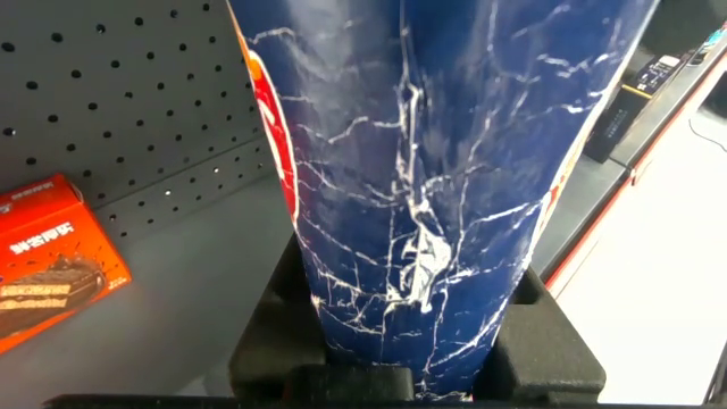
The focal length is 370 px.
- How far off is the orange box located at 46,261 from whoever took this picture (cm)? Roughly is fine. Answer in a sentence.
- Measured from the camera, the orange box located at 46,261 is 26 centimeters away.
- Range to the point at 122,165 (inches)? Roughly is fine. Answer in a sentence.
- The camera sees the point at 122,165 at a depth of 12 inches.
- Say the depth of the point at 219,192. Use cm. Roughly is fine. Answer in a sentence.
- The camera is separated from the point at 219,192 by 39 centimeters.
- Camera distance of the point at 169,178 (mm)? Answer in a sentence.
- The point at 169,178 is at a depth of 336 millimeters.
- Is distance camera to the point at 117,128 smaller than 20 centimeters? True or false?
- False
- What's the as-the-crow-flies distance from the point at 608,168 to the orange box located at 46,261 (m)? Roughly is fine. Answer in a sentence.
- The actual distance between the point at 608,168 and the orange box located at 46,261 is close to 0.57 meters.
